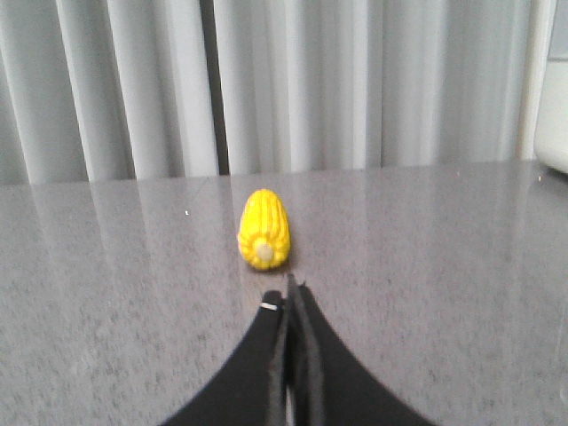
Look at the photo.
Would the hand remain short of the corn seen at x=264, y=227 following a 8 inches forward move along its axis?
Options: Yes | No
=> Yes
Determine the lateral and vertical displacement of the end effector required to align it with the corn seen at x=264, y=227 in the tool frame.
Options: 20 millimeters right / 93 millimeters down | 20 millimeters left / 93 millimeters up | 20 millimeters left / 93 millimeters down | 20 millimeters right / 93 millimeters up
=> 20 millimeters left / 93 millimeters down
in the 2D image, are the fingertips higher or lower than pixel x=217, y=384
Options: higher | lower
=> higher
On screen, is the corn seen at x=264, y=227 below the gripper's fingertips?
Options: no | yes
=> no
